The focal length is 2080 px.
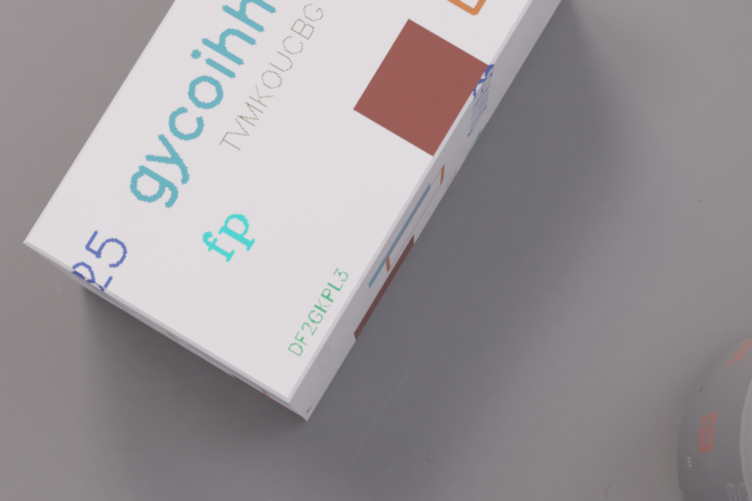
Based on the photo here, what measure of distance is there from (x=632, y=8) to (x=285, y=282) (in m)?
0.14

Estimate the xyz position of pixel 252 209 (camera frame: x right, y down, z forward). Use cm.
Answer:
(-2.7, -0.9, 45.5)

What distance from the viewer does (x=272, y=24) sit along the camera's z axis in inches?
18.14

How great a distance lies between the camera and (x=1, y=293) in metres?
0.54

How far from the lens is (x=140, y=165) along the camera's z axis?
45.7 centimetres

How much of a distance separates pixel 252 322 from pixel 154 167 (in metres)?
0.04

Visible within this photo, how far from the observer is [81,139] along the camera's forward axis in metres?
0.54

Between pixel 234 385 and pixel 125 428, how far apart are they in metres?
0.03

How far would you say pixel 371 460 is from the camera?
529mm

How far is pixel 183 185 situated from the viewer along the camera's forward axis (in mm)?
456

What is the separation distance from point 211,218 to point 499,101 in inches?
4.37

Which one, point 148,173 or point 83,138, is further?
point 83,138

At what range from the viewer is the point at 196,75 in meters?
0.46

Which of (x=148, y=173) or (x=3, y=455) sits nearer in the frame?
(x=148, y=173)

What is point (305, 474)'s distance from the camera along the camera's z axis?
52.9cm

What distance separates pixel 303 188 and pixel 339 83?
0.081 ft

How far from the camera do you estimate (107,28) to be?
54.5cm

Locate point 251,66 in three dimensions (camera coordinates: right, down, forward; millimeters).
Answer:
(-28, -41, 459)

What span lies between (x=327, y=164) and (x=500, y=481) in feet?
0.37

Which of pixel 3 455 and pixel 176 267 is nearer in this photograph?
pixel 176 267

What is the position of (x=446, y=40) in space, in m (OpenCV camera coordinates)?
(0.015, -0.046, 0.460)
